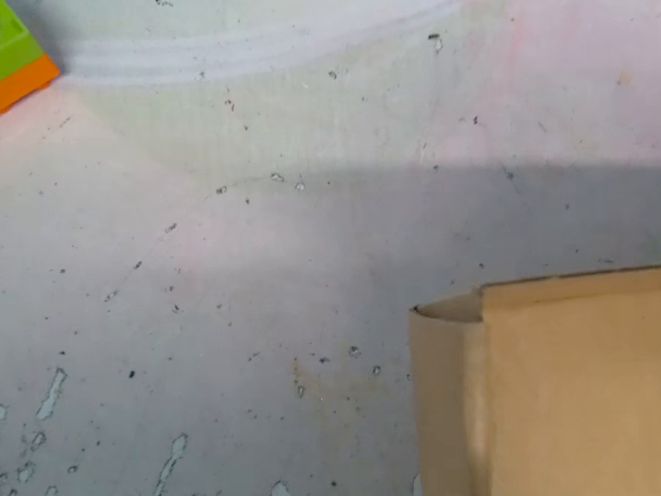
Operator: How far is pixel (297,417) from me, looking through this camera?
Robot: Close to 17.9 centimetres.
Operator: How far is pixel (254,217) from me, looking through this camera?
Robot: Close to 20.6 centimetres.
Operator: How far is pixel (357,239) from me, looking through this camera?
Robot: Close to 20.1 centimetres.
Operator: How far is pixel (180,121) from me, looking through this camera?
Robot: Close to 22.2 centimetres.
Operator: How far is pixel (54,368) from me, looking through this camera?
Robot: Close to 19.1 centimetres.
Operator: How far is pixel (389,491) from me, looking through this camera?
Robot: Close to 16.8 centimetres.
